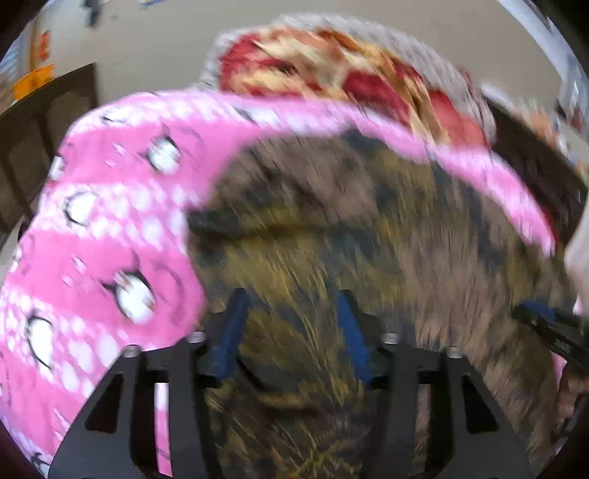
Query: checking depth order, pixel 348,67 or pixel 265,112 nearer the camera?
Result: pixel 265,112
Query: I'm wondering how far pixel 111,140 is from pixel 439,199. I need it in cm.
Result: 37.4
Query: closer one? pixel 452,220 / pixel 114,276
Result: pixel 114,276
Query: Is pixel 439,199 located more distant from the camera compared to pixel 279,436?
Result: Yes
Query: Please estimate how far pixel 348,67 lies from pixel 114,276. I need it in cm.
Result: 72.6
